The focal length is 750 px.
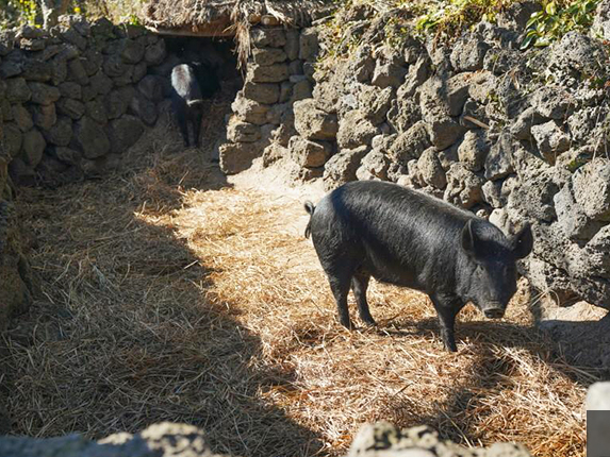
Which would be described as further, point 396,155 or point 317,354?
point 396,155

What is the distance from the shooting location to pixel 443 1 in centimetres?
669

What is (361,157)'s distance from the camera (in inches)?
301

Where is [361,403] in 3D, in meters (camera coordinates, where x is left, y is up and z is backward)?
(-0.33, -1.02, -4.37)

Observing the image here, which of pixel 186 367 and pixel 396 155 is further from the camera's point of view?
pixel 396 155

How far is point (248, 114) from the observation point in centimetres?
913

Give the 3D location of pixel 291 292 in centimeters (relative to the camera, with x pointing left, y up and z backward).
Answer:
(11, -51, -595)

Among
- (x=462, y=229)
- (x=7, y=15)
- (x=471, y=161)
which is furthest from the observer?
(x=7, y=15)

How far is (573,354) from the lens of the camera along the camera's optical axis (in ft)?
15.9

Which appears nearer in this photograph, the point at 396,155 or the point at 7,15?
the point at 396,155

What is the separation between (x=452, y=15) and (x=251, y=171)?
11.7ft

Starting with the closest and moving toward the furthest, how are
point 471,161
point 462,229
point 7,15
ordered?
1. point 462,229
2. point 471,161
3. point 7,15

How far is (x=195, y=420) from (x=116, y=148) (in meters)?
6.05

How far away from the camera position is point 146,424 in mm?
4272

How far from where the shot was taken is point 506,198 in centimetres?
570

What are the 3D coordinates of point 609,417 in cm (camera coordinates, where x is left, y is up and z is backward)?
(-76, -47, -186)

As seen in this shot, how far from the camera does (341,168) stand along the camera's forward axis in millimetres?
7761

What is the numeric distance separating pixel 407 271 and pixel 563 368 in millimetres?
1159

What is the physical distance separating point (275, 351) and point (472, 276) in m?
1.38

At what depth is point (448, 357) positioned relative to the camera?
4.85m

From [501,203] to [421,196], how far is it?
3.27ft

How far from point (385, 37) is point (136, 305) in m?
3.55

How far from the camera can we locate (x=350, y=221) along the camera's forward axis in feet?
16.7
